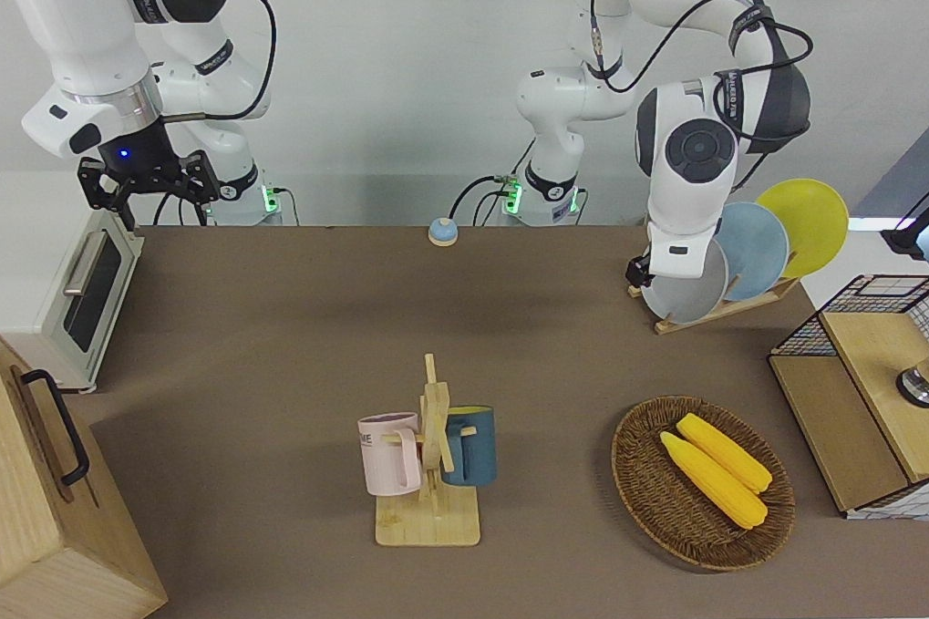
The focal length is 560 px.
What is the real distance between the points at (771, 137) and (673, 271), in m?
0.186
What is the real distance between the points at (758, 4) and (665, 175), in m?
0.267
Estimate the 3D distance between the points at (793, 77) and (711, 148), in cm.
13.6
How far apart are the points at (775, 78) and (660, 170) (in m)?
0.162
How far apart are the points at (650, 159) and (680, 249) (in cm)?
12.8
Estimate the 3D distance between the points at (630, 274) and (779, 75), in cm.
33.1
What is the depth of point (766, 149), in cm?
66.9
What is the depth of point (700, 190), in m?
0.624
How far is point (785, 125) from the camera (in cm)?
63.5
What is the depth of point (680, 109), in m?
0.650
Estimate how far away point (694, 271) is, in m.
0.728
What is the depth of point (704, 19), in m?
0.740
